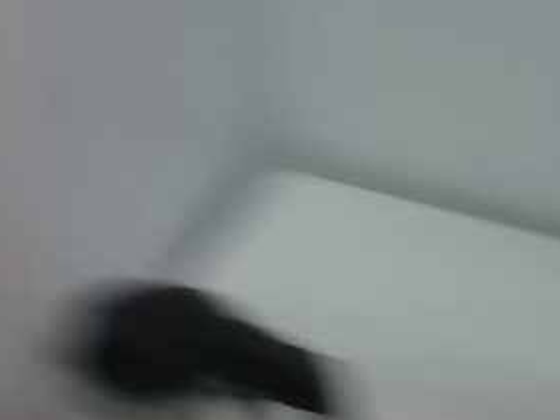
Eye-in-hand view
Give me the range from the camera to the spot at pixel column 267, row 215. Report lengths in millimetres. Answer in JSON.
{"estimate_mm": 851}
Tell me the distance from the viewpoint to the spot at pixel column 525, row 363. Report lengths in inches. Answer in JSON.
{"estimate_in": 28.7}
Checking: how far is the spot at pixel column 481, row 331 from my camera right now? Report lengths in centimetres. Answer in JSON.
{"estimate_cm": 75.4}
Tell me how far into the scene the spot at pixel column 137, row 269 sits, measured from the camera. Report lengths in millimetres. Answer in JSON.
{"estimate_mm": 666}
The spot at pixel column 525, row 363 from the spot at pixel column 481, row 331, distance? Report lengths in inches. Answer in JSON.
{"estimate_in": 1.5}
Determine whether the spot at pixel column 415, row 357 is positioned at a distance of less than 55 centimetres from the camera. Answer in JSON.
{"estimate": false}
